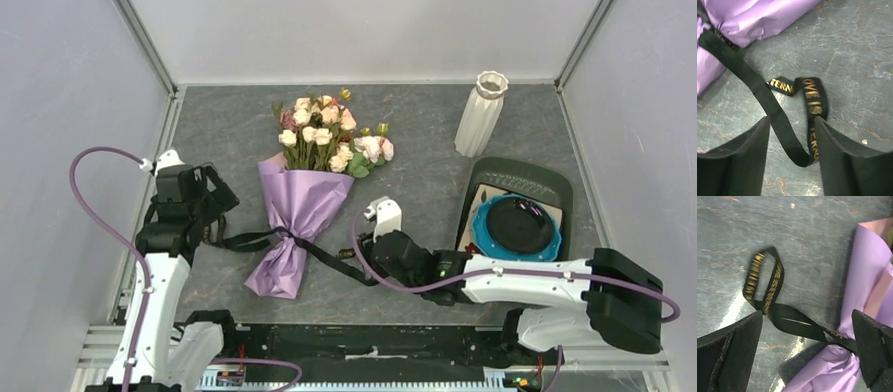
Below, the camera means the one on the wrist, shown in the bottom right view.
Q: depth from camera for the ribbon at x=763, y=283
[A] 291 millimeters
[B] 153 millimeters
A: [A]
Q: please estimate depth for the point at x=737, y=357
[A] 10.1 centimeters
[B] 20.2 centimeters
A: [A]
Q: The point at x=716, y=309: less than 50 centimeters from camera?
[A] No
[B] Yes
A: [B]
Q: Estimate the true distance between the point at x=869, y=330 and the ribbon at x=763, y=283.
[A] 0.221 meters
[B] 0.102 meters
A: [A]
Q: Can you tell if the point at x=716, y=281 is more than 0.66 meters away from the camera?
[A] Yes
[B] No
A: [B]
